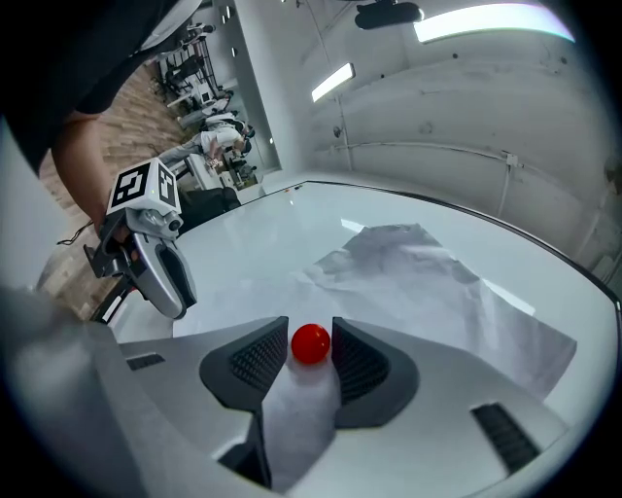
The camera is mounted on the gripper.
[request] Guess how far the spot at 327,225 is from the lens. Measure in millimeters.
[reply] 279
[request] Depth reading at the spot at 210,293 (millimeters)?
[reply] 192
[request] How far is it from the spot at 257,236 over to the spot at 317,115 (millimeters)?
[reply] 3735
[request] Which one is closer up, the spot at 206,214 or the spot at 196,268?
[reply] spot at 196,268
[request] Which is closer to where the photo was taken from, the spot at 257,236 or the spot at 326,173?
[reply] spot at 257,236
[request] How far does the camera sit from the spot at 317,115 (millimeters)?
[reply] 2637
